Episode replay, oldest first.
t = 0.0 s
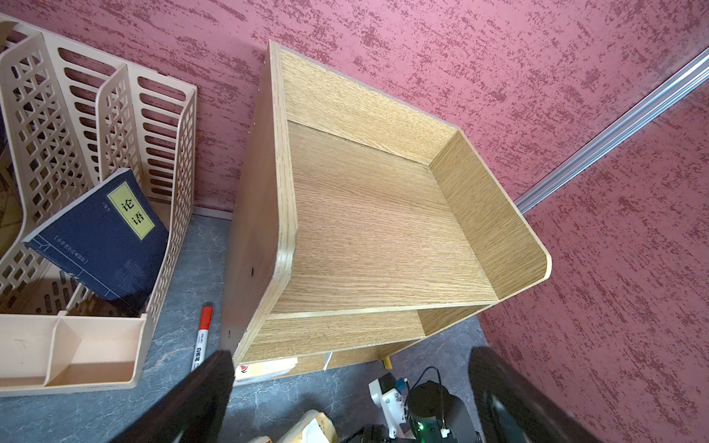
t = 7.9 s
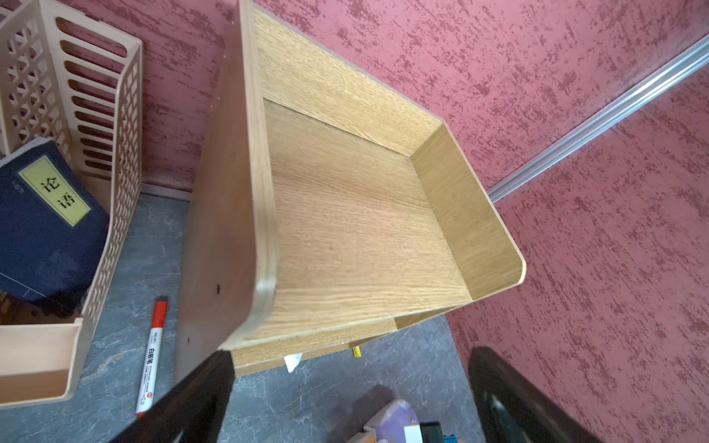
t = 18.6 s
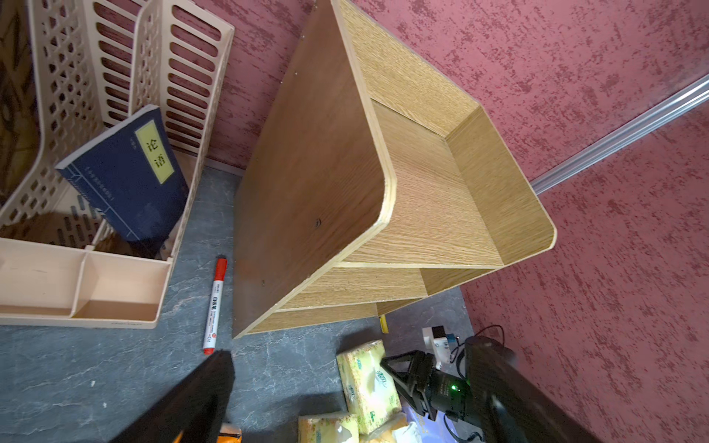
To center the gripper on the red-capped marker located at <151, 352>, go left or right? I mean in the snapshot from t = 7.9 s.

Left.

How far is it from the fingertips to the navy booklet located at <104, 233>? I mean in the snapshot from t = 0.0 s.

421 mm.

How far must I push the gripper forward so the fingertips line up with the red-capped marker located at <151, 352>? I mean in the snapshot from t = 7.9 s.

178 mm.

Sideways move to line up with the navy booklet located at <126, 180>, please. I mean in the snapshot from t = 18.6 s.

294 mm left.

